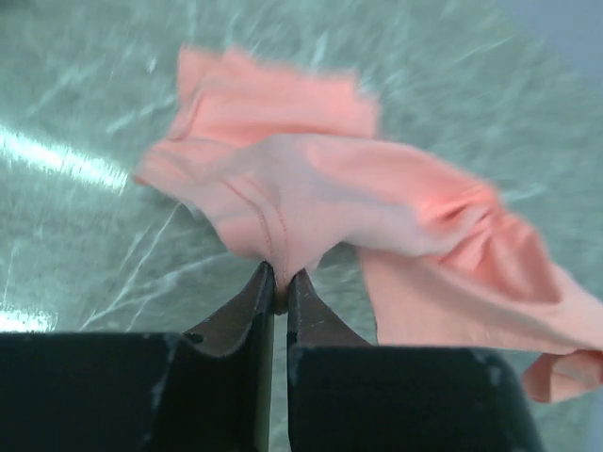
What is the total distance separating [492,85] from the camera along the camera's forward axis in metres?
0.48

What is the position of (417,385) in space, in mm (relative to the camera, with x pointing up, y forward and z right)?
(-13, 31, 10)

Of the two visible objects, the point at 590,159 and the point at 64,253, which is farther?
the point at 590,159

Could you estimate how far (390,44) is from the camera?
16.12 inches

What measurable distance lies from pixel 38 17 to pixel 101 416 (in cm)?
34.2

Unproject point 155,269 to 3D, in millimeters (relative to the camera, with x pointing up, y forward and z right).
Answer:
(-35, 308, -121)

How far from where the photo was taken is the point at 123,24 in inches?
11.51

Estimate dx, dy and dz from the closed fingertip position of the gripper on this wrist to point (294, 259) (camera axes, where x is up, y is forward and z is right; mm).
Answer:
(5, 2, 4)

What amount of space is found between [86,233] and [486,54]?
1.675 ft

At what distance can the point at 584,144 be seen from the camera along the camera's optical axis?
585 millimetres

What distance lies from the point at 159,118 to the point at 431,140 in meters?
0.31

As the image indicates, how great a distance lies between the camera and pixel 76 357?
0.107 feet

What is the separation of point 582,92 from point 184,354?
746 millimetres

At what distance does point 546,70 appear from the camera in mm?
536

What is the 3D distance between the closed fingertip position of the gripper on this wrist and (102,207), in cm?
20.8

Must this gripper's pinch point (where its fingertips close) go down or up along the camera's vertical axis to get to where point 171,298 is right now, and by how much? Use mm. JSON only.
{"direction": "down", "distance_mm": 43}

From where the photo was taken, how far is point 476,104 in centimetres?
47.2

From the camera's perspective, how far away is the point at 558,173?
0.55 metres

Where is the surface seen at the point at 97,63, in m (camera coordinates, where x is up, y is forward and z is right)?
(0.129, 0.285, -0.158)

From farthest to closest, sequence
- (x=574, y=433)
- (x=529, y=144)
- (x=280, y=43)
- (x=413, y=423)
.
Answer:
1. (x=574, y=433)
2. (x=529, y=144)
3. (x=280, y=43)
4. (x=413, y=423)

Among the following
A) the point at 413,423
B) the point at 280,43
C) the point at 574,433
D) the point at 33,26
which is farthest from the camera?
the point at 574,433

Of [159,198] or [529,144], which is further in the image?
[529,144]

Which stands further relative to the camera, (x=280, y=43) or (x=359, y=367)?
(x=280, y=43)

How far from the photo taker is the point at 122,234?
297mm

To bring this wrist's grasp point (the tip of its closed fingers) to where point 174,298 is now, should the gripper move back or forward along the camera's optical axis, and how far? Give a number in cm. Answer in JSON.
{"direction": "forward", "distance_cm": 16.6}

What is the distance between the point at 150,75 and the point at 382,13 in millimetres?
261

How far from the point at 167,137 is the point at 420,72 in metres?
0.30
